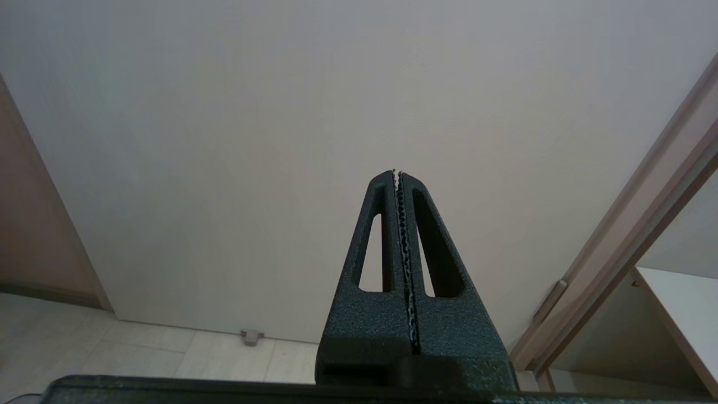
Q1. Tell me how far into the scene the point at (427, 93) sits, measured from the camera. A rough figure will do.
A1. About 48 cm.

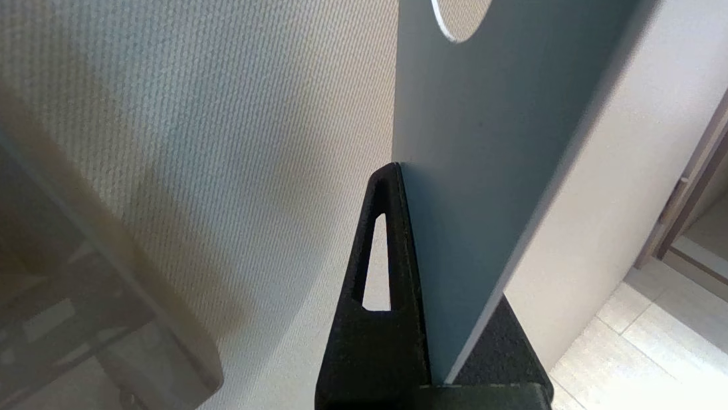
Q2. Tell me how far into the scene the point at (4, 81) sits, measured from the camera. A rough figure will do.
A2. About 13 cm.

